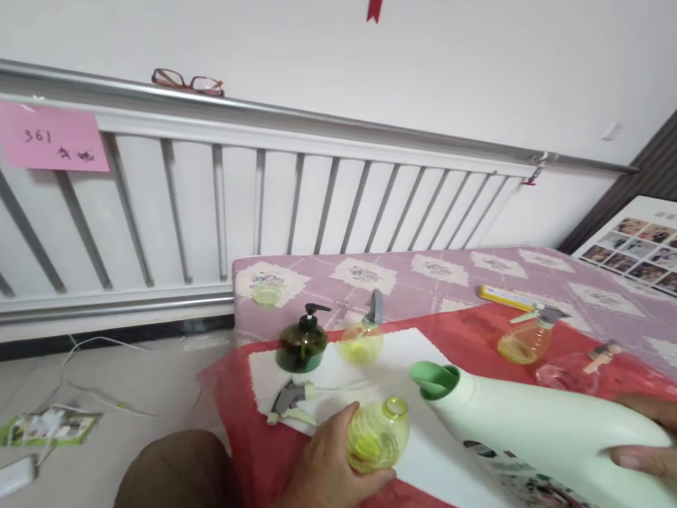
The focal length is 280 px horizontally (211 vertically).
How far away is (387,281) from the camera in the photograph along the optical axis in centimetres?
85.4

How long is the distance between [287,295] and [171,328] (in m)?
0.659

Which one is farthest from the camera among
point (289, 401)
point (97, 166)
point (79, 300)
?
point (79, 300)

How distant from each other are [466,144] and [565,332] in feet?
2.547

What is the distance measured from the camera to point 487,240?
127.6 cm

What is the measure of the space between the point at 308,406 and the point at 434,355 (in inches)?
11.15

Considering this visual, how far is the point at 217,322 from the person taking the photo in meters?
1.174

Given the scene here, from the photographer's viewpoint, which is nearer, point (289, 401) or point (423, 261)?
point (289, 401)

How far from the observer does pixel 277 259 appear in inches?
34.76

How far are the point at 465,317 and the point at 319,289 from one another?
39.8 cm

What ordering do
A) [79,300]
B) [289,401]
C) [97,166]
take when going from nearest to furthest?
[289,401] < [97,166] < [79,300]

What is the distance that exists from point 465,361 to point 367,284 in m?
0.342

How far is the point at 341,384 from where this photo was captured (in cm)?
47.2

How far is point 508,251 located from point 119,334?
161.7 cm

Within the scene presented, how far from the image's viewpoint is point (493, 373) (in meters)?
0.576

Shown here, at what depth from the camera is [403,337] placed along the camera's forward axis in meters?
0.614

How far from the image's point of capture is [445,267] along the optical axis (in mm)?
1011

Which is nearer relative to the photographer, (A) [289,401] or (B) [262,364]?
(A) [289,401]

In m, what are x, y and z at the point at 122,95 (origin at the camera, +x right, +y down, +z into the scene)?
(-0.415, -0.405, 0.536)

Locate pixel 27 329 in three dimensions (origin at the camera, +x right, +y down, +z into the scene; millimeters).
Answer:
(-937, 302, 843)

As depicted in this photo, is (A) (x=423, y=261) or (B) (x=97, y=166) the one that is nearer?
(B) (x=97, y=166)

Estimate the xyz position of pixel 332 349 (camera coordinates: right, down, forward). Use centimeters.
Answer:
(-1.2, 25.0, 55.2)

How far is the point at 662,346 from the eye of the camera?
745 mm
